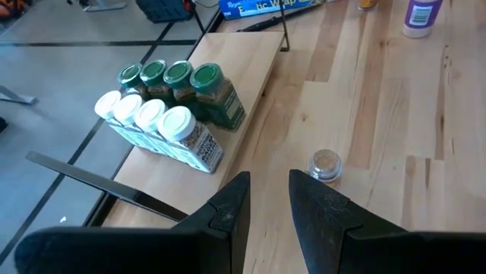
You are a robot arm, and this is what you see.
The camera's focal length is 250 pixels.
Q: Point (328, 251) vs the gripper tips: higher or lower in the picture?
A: lower
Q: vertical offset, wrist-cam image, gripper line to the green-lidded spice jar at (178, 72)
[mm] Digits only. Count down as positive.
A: -25
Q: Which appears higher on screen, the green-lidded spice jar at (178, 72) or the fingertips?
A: the green-lidded spice jar at (178, 72)
